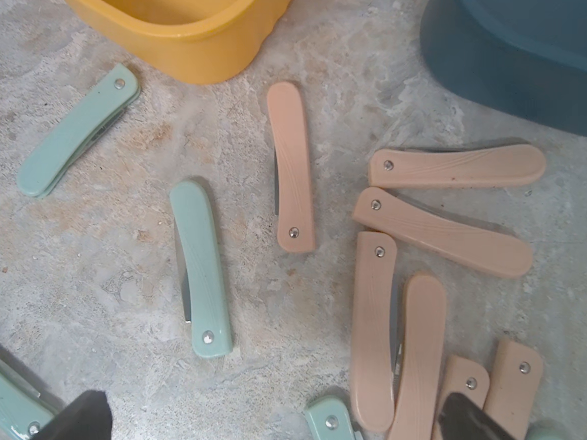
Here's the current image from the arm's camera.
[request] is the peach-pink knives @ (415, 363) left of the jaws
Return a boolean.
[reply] false
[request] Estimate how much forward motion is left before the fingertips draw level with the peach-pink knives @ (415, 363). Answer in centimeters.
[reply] 7
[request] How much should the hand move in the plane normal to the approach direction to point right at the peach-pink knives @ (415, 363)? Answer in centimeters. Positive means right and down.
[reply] (8, 6)
